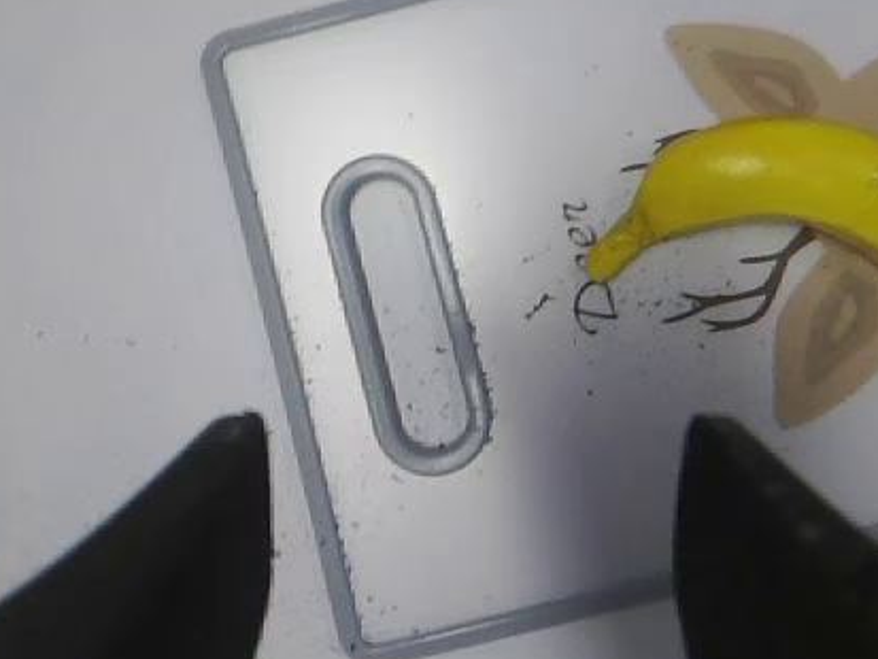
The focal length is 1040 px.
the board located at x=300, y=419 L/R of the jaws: left
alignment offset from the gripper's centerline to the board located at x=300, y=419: left: 56 millimeters and down: 119 millimeters
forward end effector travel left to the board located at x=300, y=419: 212 millimeters
